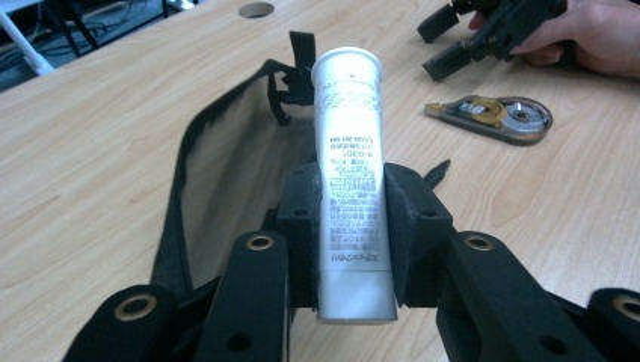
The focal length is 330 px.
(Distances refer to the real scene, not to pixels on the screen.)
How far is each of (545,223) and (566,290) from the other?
0.155 feet

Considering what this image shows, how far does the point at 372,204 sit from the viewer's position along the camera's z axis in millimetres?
98

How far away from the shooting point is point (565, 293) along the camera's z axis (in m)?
0.201

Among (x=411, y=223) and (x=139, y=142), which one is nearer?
(x=411, y=223)

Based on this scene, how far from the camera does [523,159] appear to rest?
0.266 metres

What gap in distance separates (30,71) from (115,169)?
5.783 ft

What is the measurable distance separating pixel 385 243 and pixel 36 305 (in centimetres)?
24.3

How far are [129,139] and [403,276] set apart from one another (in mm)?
303

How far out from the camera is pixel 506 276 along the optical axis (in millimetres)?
63

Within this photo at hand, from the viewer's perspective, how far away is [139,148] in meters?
0.294

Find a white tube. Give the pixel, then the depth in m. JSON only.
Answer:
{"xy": [350, 172], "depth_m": 0.103}

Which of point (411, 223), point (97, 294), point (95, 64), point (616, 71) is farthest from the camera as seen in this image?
point (95, 64)

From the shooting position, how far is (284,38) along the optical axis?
399 millimetres

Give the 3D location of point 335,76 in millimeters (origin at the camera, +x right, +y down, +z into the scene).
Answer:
(6, -41, 127)

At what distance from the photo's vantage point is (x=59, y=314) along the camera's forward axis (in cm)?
20.7

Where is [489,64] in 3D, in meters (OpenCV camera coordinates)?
(0.181, -0.125, 0.347)

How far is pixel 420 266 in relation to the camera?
8.0 cm

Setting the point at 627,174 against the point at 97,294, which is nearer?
the point at 97,294
